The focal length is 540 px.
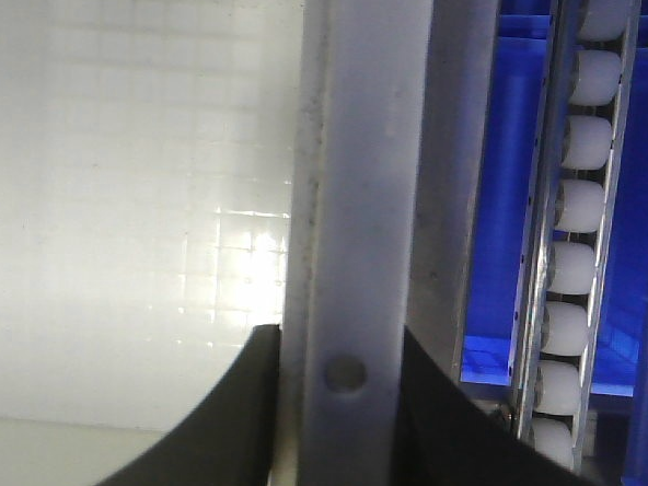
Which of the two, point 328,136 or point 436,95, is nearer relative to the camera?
point 328,136

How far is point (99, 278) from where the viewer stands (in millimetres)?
308

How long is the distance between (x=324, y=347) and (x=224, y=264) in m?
0.224

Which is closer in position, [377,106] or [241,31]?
[377,106]

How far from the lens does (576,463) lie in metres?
0.317

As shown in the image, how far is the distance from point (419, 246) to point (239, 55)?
0.455 ft

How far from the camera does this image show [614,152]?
11.88 inches

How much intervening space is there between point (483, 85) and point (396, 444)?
22.6 cm

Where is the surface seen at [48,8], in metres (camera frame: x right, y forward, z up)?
(-0.146, 0.287, 0.125)

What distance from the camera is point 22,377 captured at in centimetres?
31.5

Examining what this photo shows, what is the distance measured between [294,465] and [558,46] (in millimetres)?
294

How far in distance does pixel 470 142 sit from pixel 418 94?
0.671ft

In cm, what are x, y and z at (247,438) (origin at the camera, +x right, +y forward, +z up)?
(-1.1, 8.3, -2.9)

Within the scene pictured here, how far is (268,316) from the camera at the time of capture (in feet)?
0.945

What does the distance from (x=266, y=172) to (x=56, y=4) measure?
0.142 m

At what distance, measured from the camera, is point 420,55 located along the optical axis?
0.082m

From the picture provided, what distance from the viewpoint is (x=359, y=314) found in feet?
0.279

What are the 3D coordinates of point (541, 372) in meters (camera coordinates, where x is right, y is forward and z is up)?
(0.125, 0.319, -0.074)

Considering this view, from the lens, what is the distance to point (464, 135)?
276mm

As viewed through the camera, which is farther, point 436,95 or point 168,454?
point 436,95

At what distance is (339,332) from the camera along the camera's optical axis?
0.085 metres
